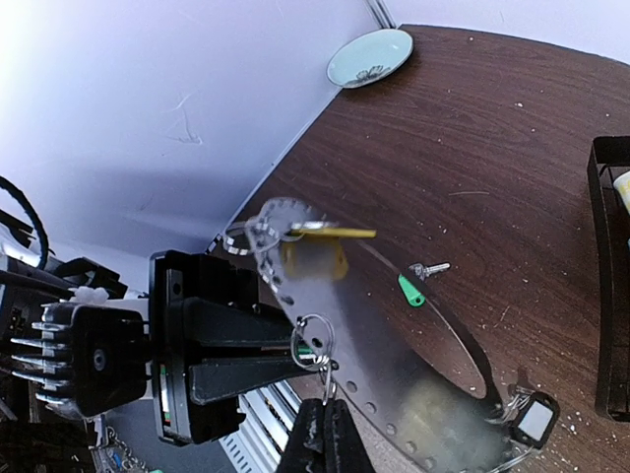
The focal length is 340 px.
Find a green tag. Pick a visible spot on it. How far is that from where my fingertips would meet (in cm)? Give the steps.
Where the fingertips would meet: at (324, 414), depth ≈ 9.2 cm
Green tag: at (414, 296), depth ≈ 38.6 cm
Forward = object depth - fingertip depth = 38.6 - 9.2 = 29.4 cm
Right of the fingertips ≈ 11.3 cm
Down from the fingertips ≈ 2.0 cm
Distance = √(forward² + right² + down²) = √(29.4² + 11.3² + 2.0²) = 31.6 cm
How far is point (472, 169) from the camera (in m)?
0.418
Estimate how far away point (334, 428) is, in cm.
7.4
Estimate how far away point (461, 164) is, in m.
0.432
